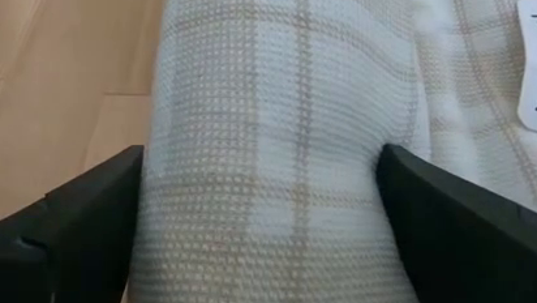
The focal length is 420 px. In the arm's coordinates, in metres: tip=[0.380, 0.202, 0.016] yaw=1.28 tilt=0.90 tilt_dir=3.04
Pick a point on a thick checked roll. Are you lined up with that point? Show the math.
Thick checked roll: pixel (286, 88)
Spot straight below the gripper: (267, 161)
Gap right in the picture ≈ 0.008 m
Gap up in the picture ≈ 0.009 m
Picture right, in the arm's axes = (cos(yaw), sin(yaw)) = (cos(1.28), sin(1.28)) = (0.287, 0.958)
Picture up, in the arm's axes = (-sin(yaw), cos(yaw)) = (-0.958, 0.287)
Move = gap right * picture right + gap up * picture up = 0.008 * (0.287, 0.958) + 0.009 * (-0.958, 0.287) = (-0.006, 0.010) m
Target = tip + move = (0.380, 0.202) + (-0.006, 0.010) = (0.374, 0.212) m
Length of the move = sqrt((-0.006)^2 + 0.010^2) = 0.012 m
Lined up (within 0.02 m)? 0.012 < 0.02, so yes
